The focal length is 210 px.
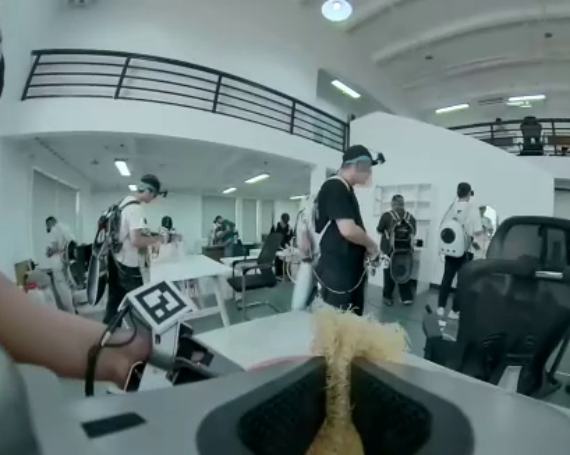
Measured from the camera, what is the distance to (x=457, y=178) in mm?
2516

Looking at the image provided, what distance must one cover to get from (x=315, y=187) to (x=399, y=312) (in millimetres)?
2838

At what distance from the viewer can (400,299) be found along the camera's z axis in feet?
8.372

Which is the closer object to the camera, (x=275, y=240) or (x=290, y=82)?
(x=275, y=240)

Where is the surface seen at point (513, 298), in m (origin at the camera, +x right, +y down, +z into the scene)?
(0.646, 0.192, 0.353)

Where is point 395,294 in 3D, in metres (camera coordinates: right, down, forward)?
(1.606, 0.987, 2.704)

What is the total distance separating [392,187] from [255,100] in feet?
9.341

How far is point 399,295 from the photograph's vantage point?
2.670m

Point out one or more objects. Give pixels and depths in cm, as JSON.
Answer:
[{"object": "sponge", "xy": [349, 338], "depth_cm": 9.7}]

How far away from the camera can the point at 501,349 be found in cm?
38.4

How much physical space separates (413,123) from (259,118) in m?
2.676

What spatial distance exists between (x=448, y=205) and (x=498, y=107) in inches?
153.65

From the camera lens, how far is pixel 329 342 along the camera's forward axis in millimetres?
99

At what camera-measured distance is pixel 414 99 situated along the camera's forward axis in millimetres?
5016

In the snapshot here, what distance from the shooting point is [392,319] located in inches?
81.28

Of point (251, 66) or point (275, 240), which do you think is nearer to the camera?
point (275, 240)

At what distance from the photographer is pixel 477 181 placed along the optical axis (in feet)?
7.468

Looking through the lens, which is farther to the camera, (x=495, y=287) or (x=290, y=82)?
(x=290, y=82)
